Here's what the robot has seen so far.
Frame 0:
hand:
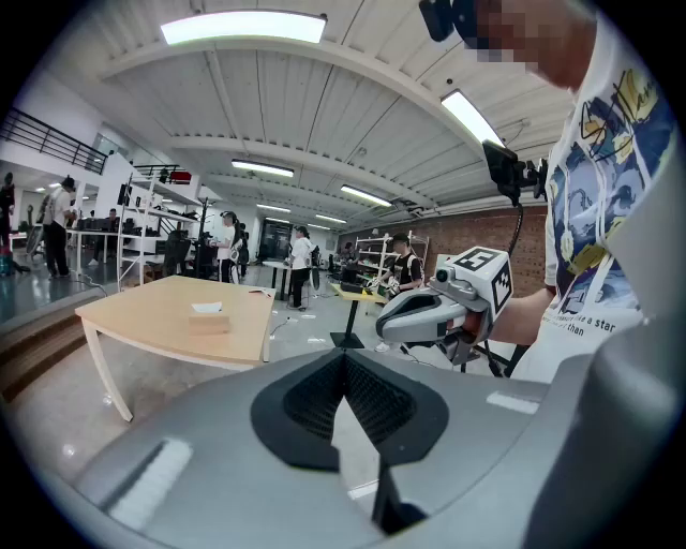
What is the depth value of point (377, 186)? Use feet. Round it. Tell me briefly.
10 feet.
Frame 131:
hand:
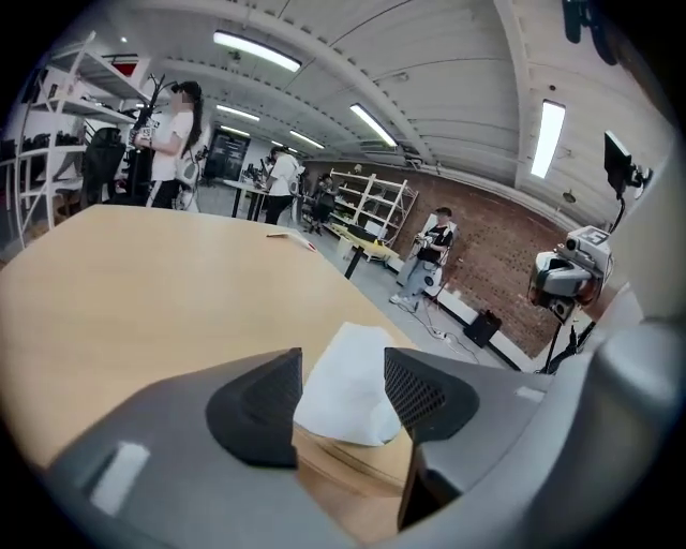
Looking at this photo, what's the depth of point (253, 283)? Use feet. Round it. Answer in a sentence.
It's roughly 1 foot from the lens.
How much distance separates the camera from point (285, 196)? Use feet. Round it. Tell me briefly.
About 7 feet from the camera.
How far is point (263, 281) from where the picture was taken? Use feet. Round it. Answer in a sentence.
The camera is 1 foot from point (263, 281).
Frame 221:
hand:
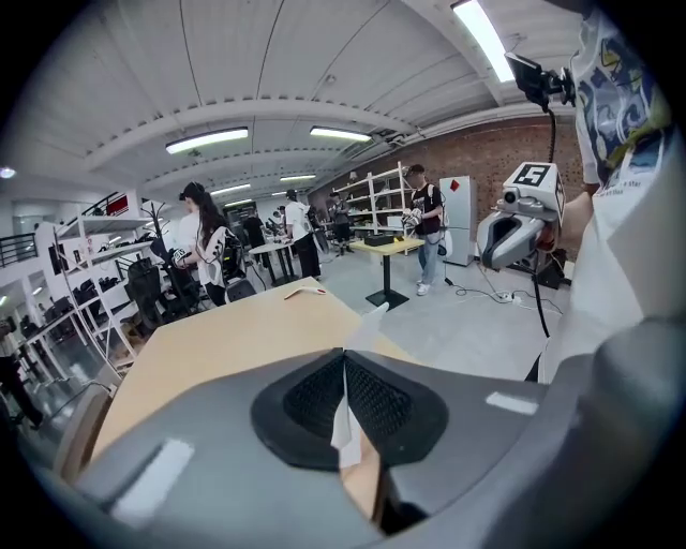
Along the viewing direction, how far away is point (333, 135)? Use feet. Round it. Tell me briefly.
Roughly 8 feet from the viewpoint.
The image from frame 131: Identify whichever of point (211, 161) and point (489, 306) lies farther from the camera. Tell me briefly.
Point (211, 161), by depth.
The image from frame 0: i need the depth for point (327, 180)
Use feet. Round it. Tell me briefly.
12 feet, roughly.
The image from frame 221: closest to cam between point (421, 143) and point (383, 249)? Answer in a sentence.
Point (383, 249) is the nearer one.
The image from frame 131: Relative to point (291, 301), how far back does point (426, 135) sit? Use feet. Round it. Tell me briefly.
Estimated 6 feet.
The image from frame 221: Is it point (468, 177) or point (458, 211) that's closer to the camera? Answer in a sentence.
It's point (468, 177).
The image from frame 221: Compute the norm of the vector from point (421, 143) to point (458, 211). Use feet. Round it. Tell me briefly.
Approximately 6 feet.
